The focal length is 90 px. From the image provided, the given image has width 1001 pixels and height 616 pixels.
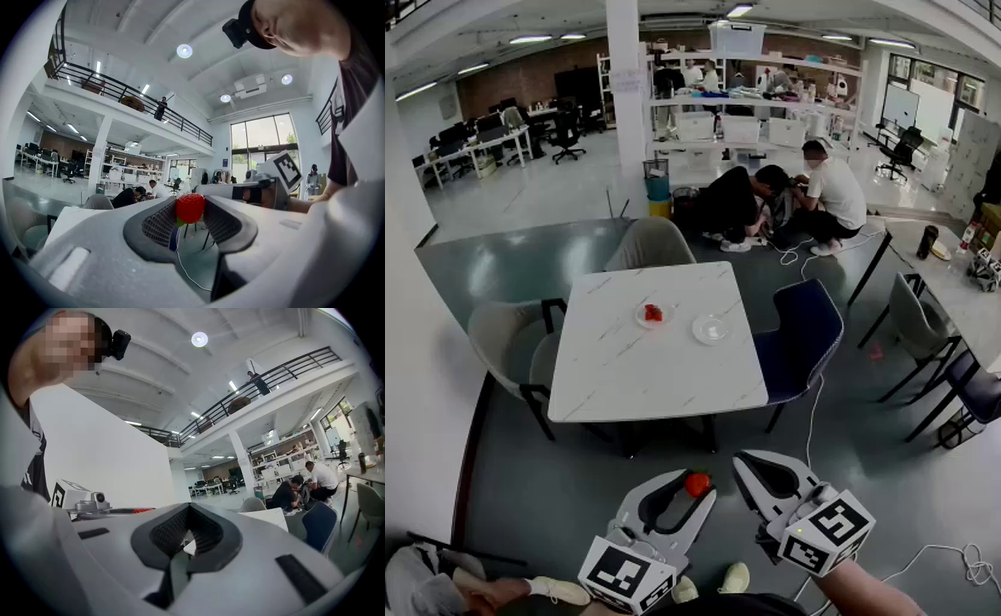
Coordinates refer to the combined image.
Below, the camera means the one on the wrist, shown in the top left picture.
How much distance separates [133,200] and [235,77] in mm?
6089

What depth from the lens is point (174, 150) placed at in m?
5.273

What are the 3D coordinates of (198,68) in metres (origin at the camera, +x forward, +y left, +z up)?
(3.410, -0.345, 4.018)

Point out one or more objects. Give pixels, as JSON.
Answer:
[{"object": "strawberry", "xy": [190, 208]}]

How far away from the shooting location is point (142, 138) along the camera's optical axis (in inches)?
147.51

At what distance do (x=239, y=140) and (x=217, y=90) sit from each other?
3.104 m

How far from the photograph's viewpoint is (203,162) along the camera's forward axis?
5714mm

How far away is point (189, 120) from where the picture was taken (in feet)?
13.907

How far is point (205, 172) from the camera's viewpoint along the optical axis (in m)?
5.394

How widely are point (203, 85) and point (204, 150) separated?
140.47 inches

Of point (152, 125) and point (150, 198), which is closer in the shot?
point (150, 198)

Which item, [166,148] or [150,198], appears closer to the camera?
[150,198]

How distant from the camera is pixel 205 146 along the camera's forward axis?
475.8 centimetres

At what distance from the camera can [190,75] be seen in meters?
3.769

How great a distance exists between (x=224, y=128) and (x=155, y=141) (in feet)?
13.650

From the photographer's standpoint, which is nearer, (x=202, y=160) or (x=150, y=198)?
(x=150, y=198)

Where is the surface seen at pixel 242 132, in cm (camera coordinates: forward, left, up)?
(488.1, -301.4, 119.9)

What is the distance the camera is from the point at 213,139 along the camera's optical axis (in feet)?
18.829
